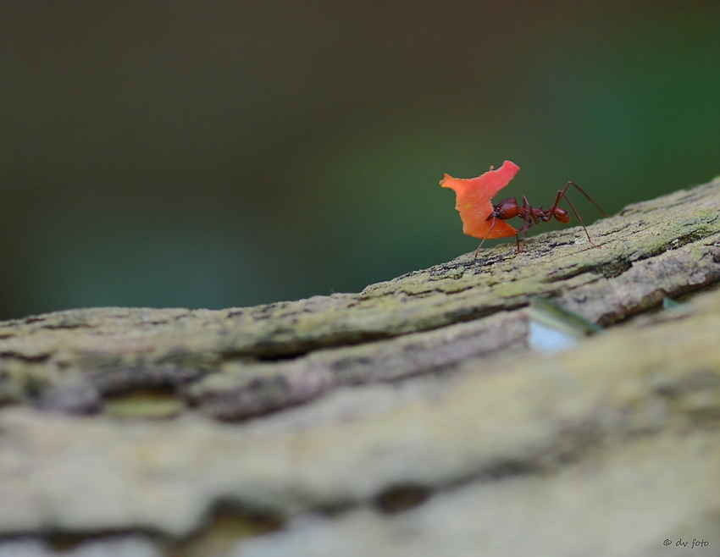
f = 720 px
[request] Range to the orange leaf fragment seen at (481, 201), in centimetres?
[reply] 8
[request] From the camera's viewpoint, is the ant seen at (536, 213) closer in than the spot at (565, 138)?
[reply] yep
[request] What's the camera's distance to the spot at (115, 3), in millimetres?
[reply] 99
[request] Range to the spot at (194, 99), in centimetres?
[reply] 10
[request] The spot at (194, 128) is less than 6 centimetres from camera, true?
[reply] nope
